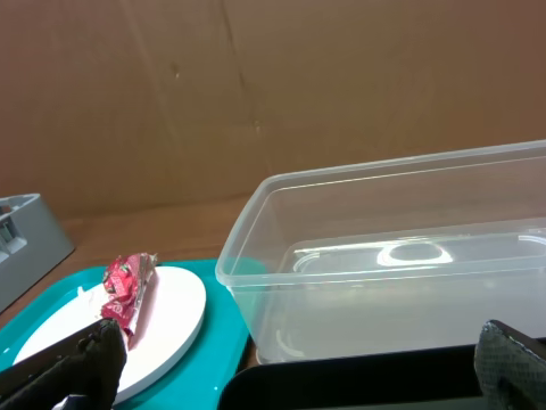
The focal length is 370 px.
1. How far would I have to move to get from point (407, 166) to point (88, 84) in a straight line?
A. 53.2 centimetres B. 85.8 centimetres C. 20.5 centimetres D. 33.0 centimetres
A
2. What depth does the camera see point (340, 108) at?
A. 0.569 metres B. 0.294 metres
A
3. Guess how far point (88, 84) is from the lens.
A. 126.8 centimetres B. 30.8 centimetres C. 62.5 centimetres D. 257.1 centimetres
C
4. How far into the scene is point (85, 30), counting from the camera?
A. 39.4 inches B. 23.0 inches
B
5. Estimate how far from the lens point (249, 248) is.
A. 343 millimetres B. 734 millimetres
A
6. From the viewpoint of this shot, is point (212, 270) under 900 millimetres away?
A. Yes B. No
A
